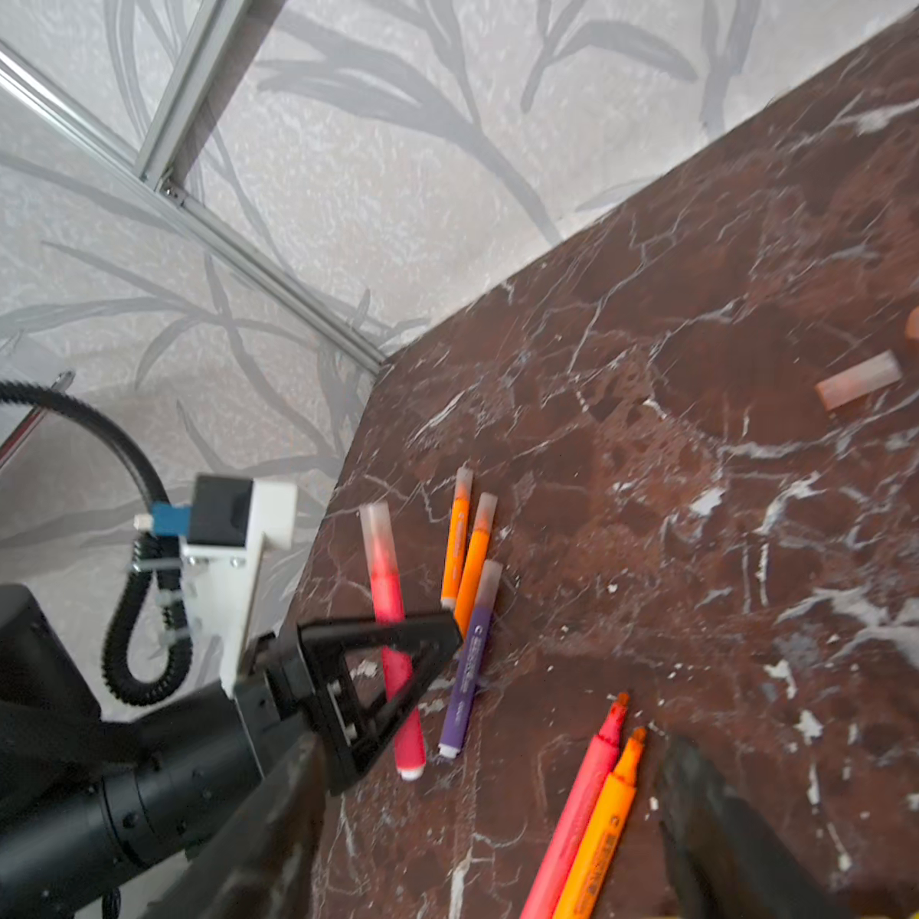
Tearing strips off a print of this image starting at its top, which of the red pen at pixel x=406, y=751 or the pen cap at pixel x=385, y=566 is torn away first?
A) the red pen B) the pen cap
Answer: B
Moving straight from the camera at a steady speed, which of the red pen at pixel x=406, y=751 or the orange pen at pixel x=462, y=476 would be reached later?
A) the red pen B) the orange pen
Answer: B
In a depth visualization where nearer surfaces are drawn brighter, which would appear darker, the orange pen at pixel x=462, y=476 or the pen cap at pixel x=385, y=566?
A) the pen cap B) the orange pen
Answer: B
